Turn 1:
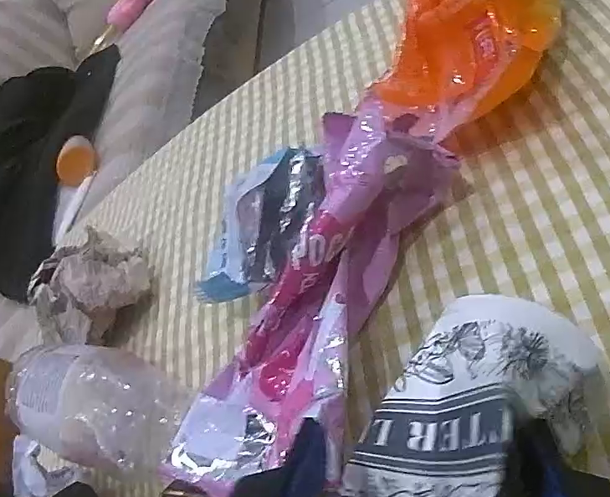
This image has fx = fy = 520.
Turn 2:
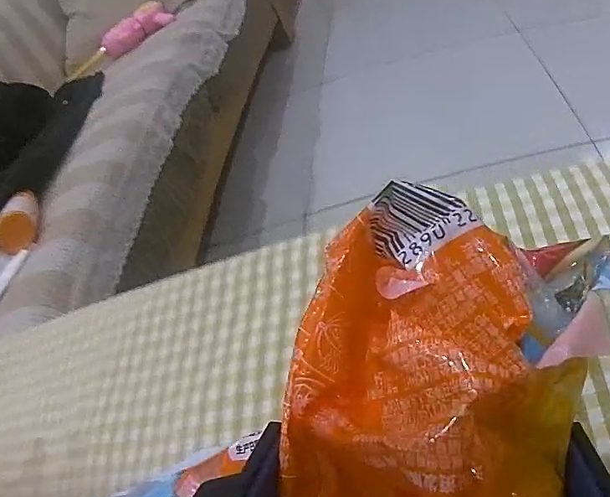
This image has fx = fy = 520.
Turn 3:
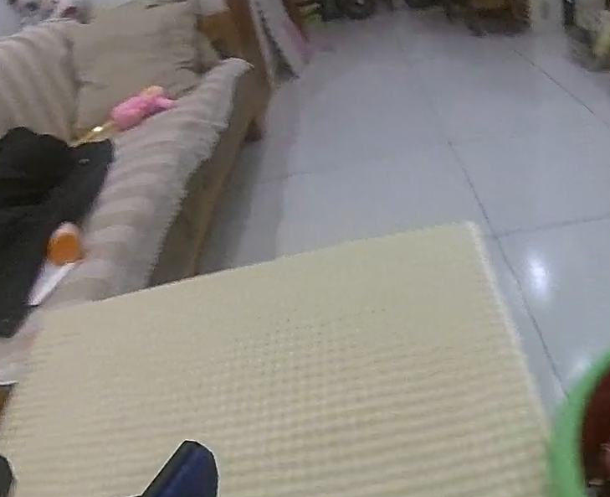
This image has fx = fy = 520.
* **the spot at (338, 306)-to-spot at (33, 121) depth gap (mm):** 945
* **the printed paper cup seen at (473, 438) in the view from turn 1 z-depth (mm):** 85
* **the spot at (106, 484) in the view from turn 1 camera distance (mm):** 249
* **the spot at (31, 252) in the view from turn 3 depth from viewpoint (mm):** 819
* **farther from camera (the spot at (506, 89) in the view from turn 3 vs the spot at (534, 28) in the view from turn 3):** spot at (534, 28) in the view from turn 3
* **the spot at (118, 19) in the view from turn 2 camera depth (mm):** 1295
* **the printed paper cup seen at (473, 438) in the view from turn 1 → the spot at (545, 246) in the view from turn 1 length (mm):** 94
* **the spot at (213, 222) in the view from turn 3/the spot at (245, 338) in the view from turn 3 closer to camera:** spot at (245, 338) in the view from turn 3
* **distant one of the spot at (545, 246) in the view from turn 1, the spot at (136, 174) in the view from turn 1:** spot at (136, 174) in the view from turn 1
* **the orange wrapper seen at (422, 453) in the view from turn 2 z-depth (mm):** 84
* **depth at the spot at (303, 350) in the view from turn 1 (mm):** 158
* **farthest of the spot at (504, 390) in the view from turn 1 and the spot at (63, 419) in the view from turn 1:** spot at (63, 419) in the view from turn 1
